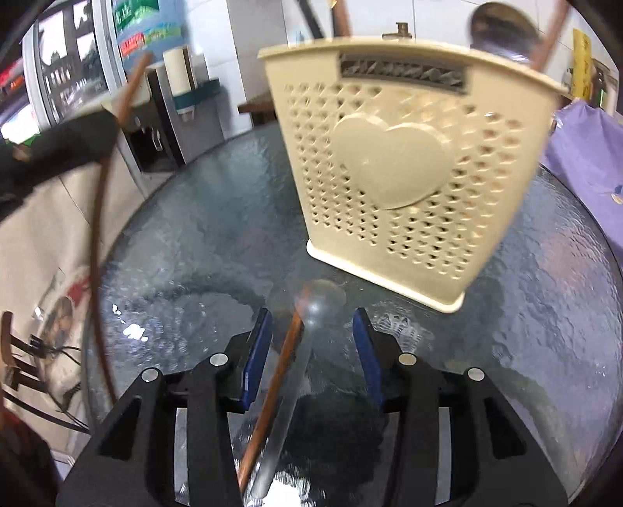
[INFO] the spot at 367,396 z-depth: 12.4 centimeters
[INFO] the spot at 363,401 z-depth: 12.2 centimeters
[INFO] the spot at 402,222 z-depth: 12.5 centimeters
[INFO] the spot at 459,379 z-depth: 6.5 centimeters
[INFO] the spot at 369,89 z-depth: 8.2 centimeters
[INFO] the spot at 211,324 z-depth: 16.9 centimeters
